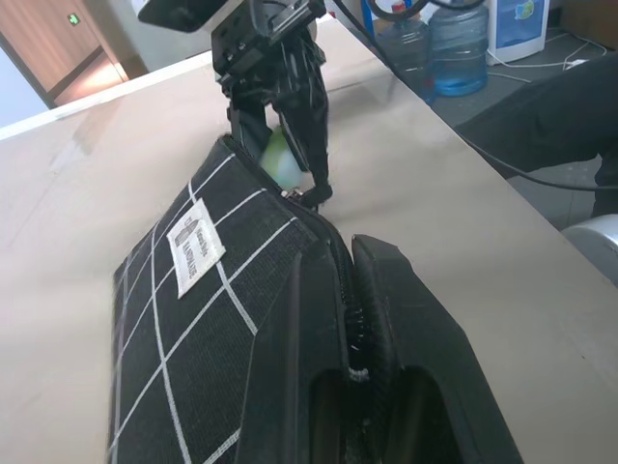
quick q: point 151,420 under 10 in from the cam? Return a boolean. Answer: True
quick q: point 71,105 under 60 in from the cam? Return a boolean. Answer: True
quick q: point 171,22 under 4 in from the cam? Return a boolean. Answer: False
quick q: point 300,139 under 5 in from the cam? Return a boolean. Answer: False
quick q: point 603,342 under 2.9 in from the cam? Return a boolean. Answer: False
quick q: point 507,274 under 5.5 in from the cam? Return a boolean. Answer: False
